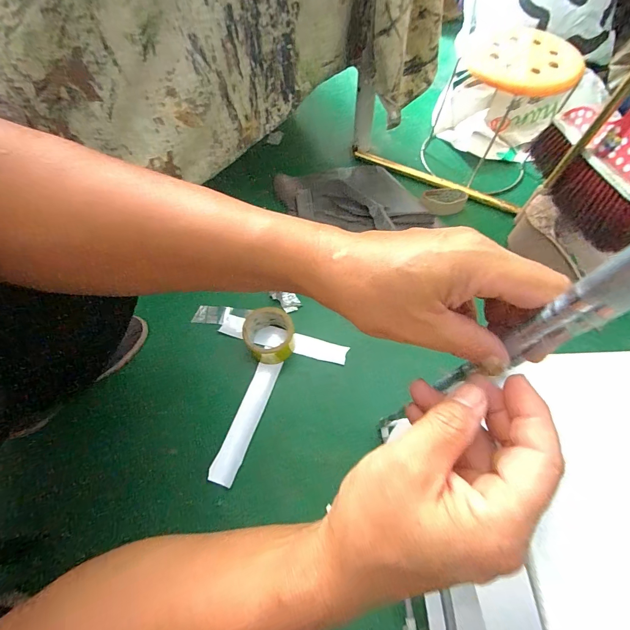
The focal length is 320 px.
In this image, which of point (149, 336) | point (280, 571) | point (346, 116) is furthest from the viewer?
point (346, 116)

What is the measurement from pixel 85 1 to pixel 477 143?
0.92m

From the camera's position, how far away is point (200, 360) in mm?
627

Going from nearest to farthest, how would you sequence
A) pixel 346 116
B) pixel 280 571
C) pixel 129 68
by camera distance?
pixel 280 571 → pixel 129 68 → pixel 346 116

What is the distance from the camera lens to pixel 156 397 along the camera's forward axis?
588 mm

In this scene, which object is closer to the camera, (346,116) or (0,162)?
(0,162)

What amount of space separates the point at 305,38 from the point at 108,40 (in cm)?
31.4

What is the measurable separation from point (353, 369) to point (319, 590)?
0.46 metres

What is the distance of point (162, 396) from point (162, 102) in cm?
48.7

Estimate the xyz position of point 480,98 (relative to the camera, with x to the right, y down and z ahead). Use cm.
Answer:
(45.8, -59.7, 88.2)

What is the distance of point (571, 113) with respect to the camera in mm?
625

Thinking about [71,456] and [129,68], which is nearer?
[129,68]

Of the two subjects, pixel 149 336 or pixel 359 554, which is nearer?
pixel 359 554

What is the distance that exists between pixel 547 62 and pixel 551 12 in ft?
0.91

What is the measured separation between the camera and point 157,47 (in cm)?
43.6

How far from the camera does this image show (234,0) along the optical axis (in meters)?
0.44

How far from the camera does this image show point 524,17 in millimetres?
813

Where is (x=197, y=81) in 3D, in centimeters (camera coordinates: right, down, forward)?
(-17.7, -35.0, 47.9)

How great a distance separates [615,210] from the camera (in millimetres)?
550

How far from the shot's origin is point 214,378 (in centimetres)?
61.0

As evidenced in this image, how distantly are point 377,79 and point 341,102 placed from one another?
0.583 ft

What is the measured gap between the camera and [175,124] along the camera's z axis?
0.50 meters

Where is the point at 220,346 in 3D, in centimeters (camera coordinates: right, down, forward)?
(-18.9, 6.4, 63.9)
